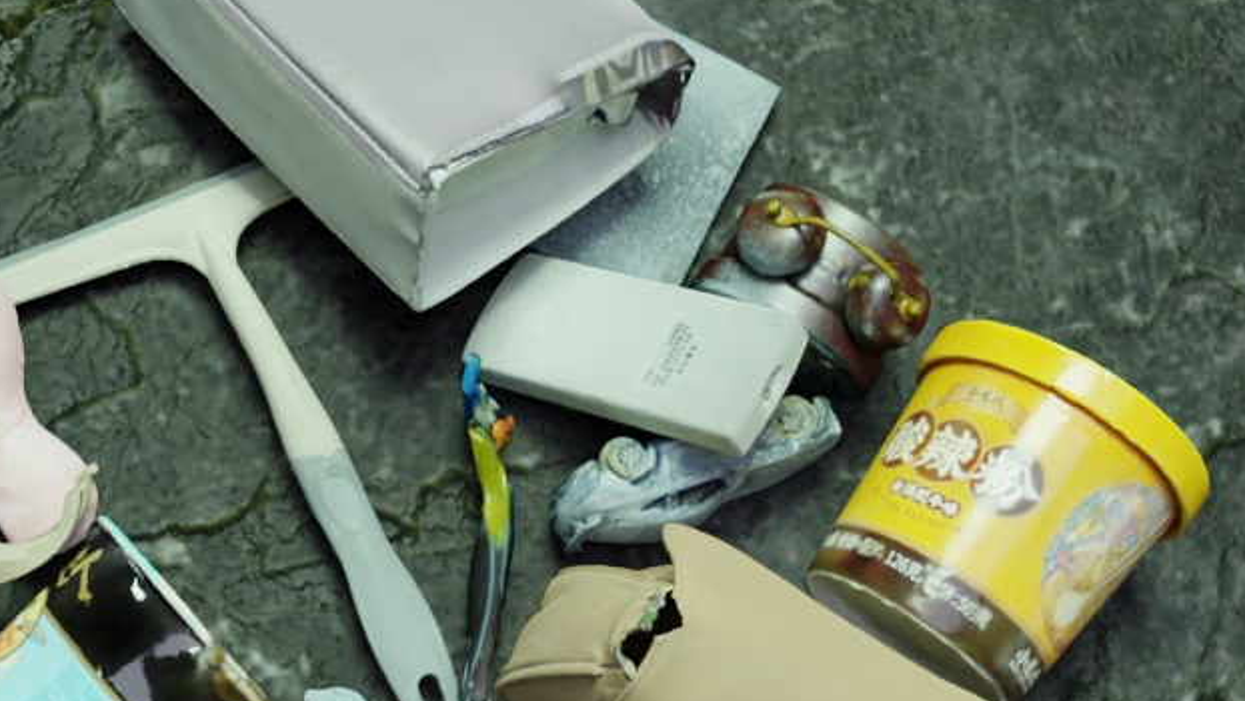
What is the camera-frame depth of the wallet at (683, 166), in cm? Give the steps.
Opposite edges: (721, 54), (601, 269)
Physical size across the line of sight ≈ 10.3 cm
Size in pixels = √((721 − 601)² + (269 − 54)²) = 246 px
Focal length ≈ 1840 px
Distance = focal length × physical size / size in pixels = 1840 × 10.3 / 246 = 77.0 cm
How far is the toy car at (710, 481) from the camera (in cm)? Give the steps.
Opposite edges: (553, 505), (842, 433)
Physical size across the line of sight ≈ 11.6 cm
Size in pixels = √((842 − 553)² + (505 − 433)²) = 298 px
Distance = focal length × physical size / size in pixels = 1840 × 11.6 / 298 = 71.6 cm
